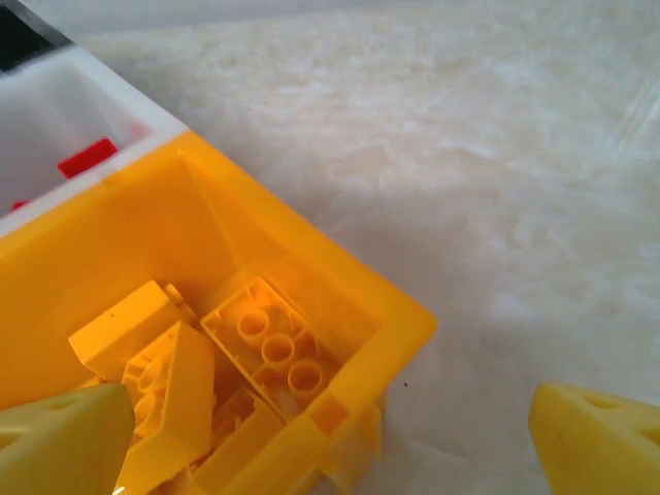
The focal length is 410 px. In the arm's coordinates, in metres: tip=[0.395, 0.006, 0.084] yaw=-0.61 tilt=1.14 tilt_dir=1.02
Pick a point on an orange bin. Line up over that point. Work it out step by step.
Orange bin: at (125, 228)
Spot straight below the gripper: (333, 407)
Offset right in the image ≈ -0.080 m
Offset up in the image ≈ 0.072 m
Image right, in the arm's axes = (cos(yaw), sin(yaw)) = (cos(-0.61), sin(-0.61)) = (0.820, -0.573)
Image up, in the arm's axes = (-sin(yaw), cos(yaw)) = (0.573, 0.820)
Move = offset right * image right + offset up * image up = -0.080 * (0.820, -0.573) + 0.072 * (0.573, 0.820) = (-0.024, 0.105) m
New position = tip + move = (0.395, 0.006) + (-0.024, 0.105) = (0.371, 0.111) m
Distance to move = sqrt((-0.024)^2 + 0.105^2) = 0.108 m
Already lined up (within 0.02 m)? 0.108 >= 0.02, so no
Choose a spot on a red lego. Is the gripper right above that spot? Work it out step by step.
Red lego: at (88, 157)
Spot straight below the gripper: (333, 407)
Offset right in the image ≈ -0.144 m
Offset up in the image ≈ 0.156 m
Image right, in the arm's axes = (cos(yaw), sin(yaw)) = (cos(-0.61), sin(-0.61)) = (0.820, -0.573)
Image up, in the arm's axes = (-sin(yaw), cos(yaw)) = (0.573, 0.820)
Move = offset right * image right + offset up * image up = -0.144 * (0.820, -0.573) + 0.156 * (0.573, 0.820) = (-0.029, 0.210) m
New position = tip + move = (0.395, 0.006) + (-0.029, 0.210) = (0.366, 0.216) m
Distance to move = sqrt((-0.029)^2 + 0.210^2) = 0.212 m
Lined up (within 0.02 m)? 0.212 >= 0.02, so no
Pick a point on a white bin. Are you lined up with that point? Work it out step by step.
White bin: at (62, 114)
Spot straight below the gripper: (333, 407)
Offset right in the image ≈ -0.151 m
Offset up in the image ≈ 0.167 m
Image right, in the arm's axes = (cos(yaw), sin(yaw)) = (cos(-0.61), sin(-0.61)) = (0.820, -0.573)
Image up, in the arm's axes = (-sin(yaw), cos(yaw)) = (0.573, 0.820)
Move = offset right * image right + offset up * image up = -0.151 * (0.820, -0.573) + 0.167 * (0.573, 0.820) = (-0.028, 0.223) m
New position = tip + move = (0.395, 0.006) + (-0.028, 0.223) = (0.367, 0.229) m
Distance to move = sqrt((-0.028)^2 + 0.223^2) = 0.225 m
Lined up (within 0.02 m)? 0.225 >= 0.02, so no
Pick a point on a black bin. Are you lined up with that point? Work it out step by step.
Black bin: at (21, 35)
Spot straight below the gripper: (333, 407)
Offset right in the image ≈ -0.207 m
Offset up in the image ≈ 0.249 m
Image right, in the arm's axes = (cos(yaw), sin(yaw)) = (cos(-0.61), sin(-0.61)) = (0.820, -0.573)
Image up, in the arm's axes = (-sin(yaw), cos(yaw)) = (0.573, 0.820)
Move = offset right * image right + offset up * image up = -0.207 * (0.820, -0.573) + 0.249 * (0.573, 0.820) = (-0.027, 0.323) m
New position = tip + move = (0.395, 0.006) + (-0.027, 0.323) = (0.368, 0.329) m
Distance to move = sqrt((-0.027)^2 + 0.323^2) = 0.324 m
Lined up (within 0.02 m)? 0.324 >= 0.02, so no
